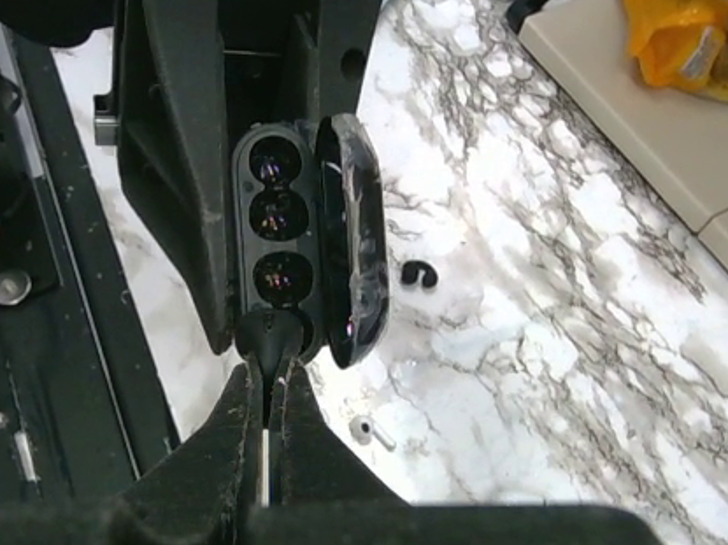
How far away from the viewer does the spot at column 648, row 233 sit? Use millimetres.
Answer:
539
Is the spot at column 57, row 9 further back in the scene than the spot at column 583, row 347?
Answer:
no
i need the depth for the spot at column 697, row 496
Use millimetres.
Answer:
446
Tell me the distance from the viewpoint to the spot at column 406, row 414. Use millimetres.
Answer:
464
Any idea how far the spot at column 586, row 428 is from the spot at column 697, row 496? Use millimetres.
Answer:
76
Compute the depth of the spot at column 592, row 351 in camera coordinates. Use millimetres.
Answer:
491
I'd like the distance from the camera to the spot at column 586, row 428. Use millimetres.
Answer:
464
